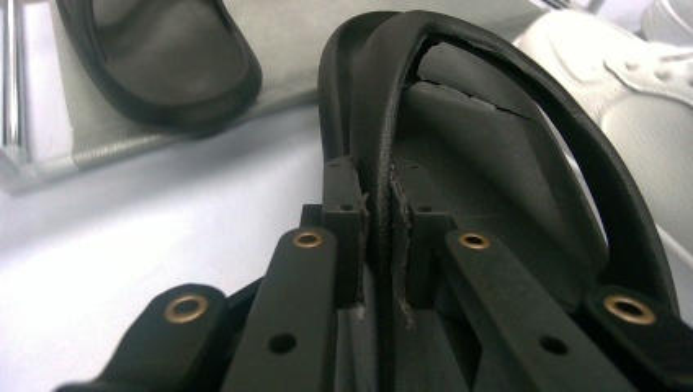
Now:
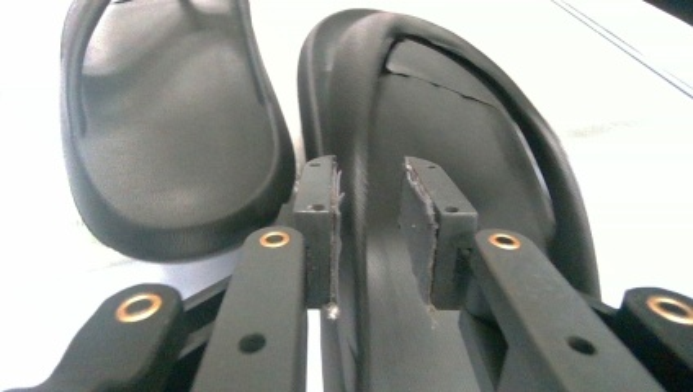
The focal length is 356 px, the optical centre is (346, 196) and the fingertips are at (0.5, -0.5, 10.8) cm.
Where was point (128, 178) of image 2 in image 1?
[146, 84]
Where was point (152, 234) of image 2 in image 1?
[172, 110]
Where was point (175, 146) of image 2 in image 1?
[173, 63]
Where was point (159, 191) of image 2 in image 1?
[170, 88]
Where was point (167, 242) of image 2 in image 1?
[181, 115]
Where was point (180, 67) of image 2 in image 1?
[161, 15]
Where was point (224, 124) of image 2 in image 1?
[205, 47]
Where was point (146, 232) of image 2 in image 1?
[168, 109]
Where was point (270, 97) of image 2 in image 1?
[236, 28]
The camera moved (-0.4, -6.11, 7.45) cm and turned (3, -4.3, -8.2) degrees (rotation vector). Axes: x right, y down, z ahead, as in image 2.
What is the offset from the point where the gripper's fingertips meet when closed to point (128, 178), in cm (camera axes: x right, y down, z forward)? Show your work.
In image 1: (146, 84)
Lens distortion: small
With the camera's turn undone = (146, 84) rotated by (-3, 4.3, 8.2) degrees = (198, 84)
Parallax in y = 84 - 178 = -94 px
Pixels from centre = 84 - 196 = -112 px
Depth = (focal length · move down - pixels from centre · move ahead) / parallax = (356 · (-6.11) - (-112) · 7.45) / (-94) = (-2175.16 - (-834.4)) / (-94) = -1340.76 / (-94) = 14.3 cm
Right of the camera = (x - centre x) · depth / focal length = (128 - 346) · 14.3 / 356 = -8.8 cm
Down from the camera = (y - centre y) · depth / focal length = (178 - 196) · 14.3 / 356 = -0.7 cm
Offset = (right, down, depth) - fingertips = (-8.8, -0.7, 14.3) - (0.5, -0.5, 10.8) = (-9.3, -0.2, 3.5) cm
Between the fingers? no
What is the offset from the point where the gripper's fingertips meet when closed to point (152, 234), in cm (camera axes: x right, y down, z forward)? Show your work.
In image 1: (172, 110)
Lens distortion: small
With the camera's turn undone = (172, 110) rotated by (-3, 4.3, 8.2) degrees = (218, 111)
Parallax in y = 111 - 234 = -123 px
Pixels from centre = 111 - 196 = -85 px
Depth = (focal length · move down - pixels from centre · move ahead) / parallax = (356 · (-6.11) - (-85) · 7.45) / (-123) = (-2175.16 - (-633.25)) / (-123) = -1541.91 / (-123) = 12.5 cm
Right of the camera = (x - centre x) · depth / focal length = (152 - 346) · 12.5 / 356 = -6.8 cm
Down from the camera = (y - centre y) · depth / focal length = (234 - 196) · 12.5 / 356 = 1.3 cm
Offset = (right, down, depth) - fingertips = (-6.8, 1.3, 12.5) - (0.5, -0.5, 10.8) = (-7.3, 1.8, 1.7) cm
Between the fingers? no
